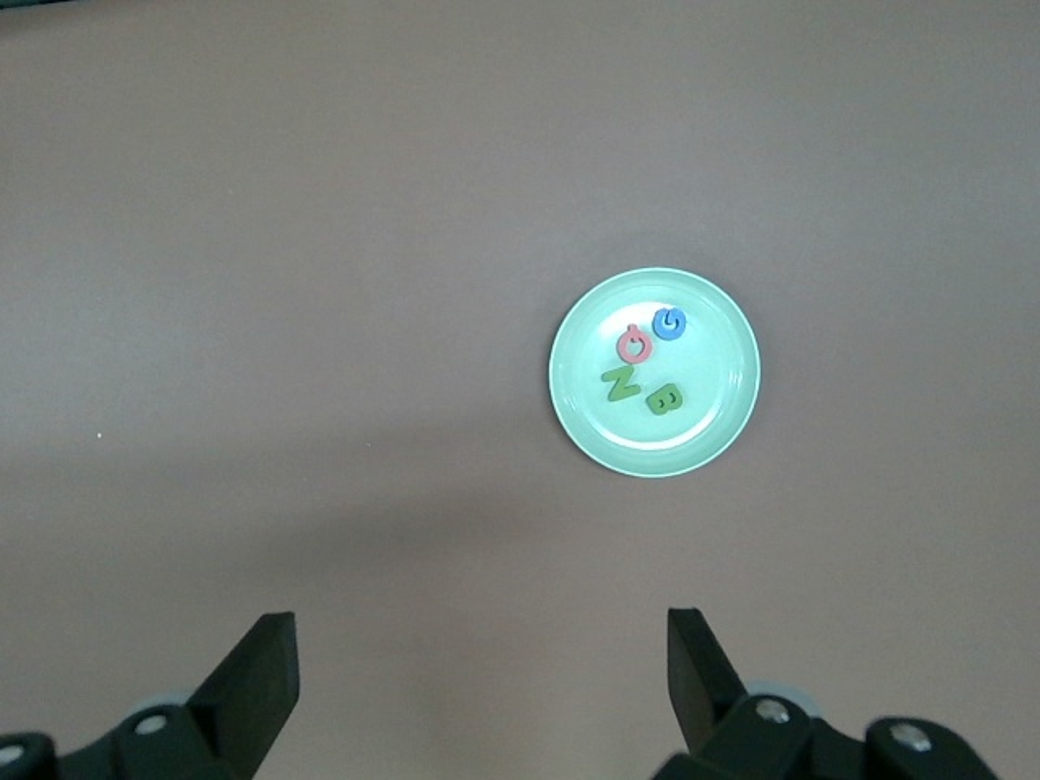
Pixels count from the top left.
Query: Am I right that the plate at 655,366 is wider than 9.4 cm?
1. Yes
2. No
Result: 1.
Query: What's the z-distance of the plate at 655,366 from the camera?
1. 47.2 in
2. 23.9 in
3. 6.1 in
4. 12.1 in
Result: 2.
